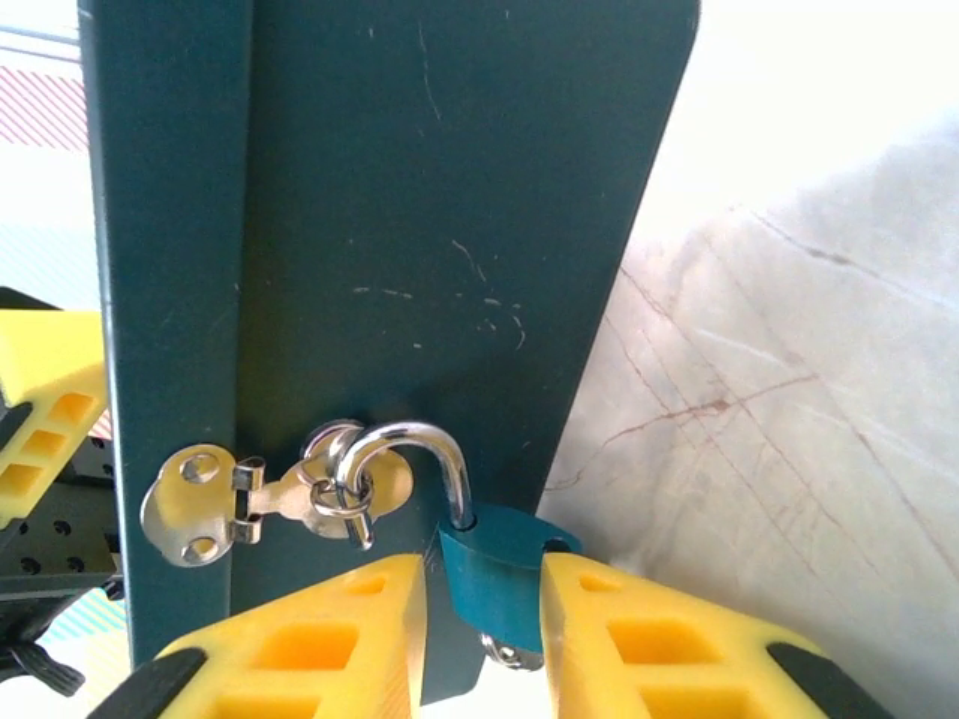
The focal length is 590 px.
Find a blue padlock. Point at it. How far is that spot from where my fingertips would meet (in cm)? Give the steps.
Where the fingertips would meet: at (482, 583), depth ≈ 9.3 cm
Blue padlock: at (495, 557), depth ≈ 9.7 cm
Forward = object depth − fingertip depth = 9.7 − 9.3 = 0.4 cm
Right of the fingertips ≈ 0.2 cm
Down from the fingertips ≈ -0.3 cm
Straight-line distance = √(forward² + right² + down²) = √(0.4² + 0.2² + (-0.3)²) = 0.5 cm
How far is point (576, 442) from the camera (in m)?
0.111
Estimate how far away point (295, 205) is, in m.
0.073
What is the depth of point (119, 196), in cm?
6.4
